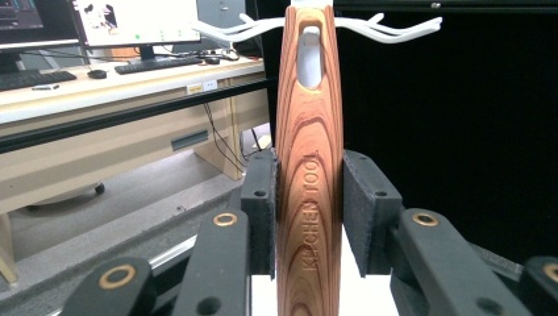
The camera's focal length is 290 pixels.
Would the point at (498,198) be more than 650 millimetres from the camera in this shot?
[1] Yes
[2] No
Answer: 1
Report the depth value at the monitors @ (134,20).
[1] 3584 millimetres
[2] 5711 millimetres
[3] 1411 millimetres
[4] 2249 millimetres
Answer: 3
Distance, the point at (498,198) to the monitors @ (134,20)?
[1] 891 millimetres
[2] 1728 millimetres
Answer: 2
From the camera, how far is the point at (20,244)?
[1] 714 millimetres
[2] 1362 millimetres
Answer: 2
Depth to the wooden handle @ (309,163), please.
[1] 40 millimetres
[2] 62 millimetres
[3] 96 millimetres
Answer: 3
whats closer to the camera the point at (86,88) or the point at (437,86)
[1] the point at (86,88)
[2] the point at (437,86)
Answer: 2
